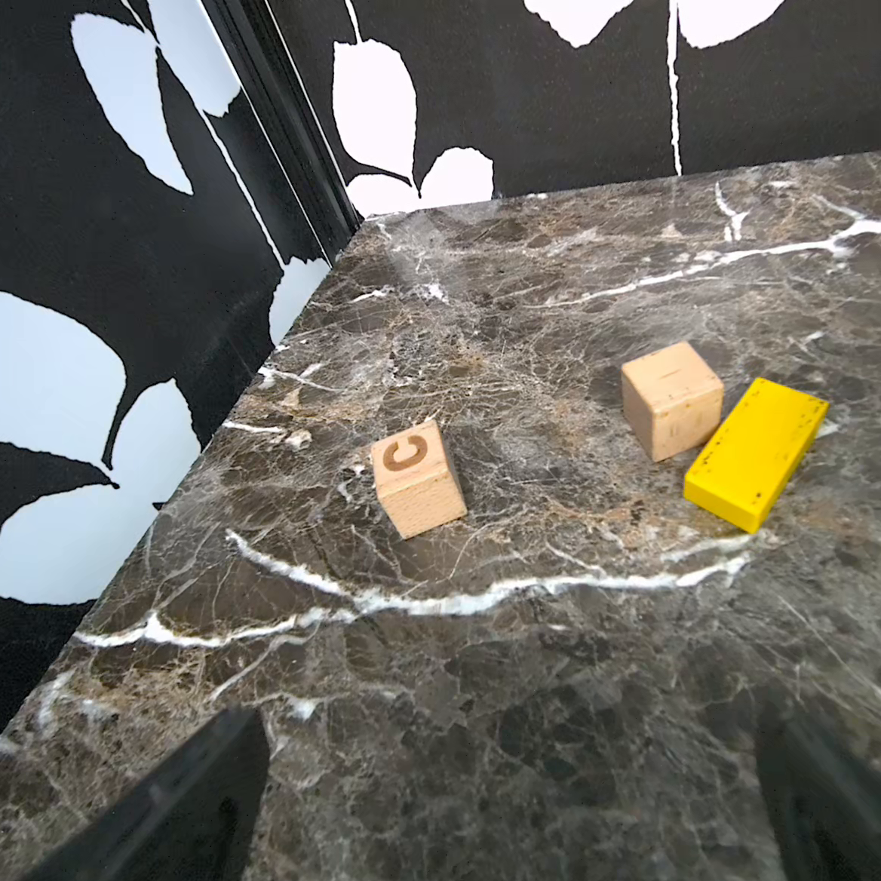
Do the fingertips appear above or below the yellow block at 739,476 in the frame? below
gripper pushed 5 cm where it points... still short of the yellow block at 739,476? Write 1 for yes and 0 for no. 1
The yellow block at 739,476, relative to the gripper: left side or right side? right
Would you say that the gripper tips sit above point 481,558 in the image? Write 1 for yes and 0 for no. 0
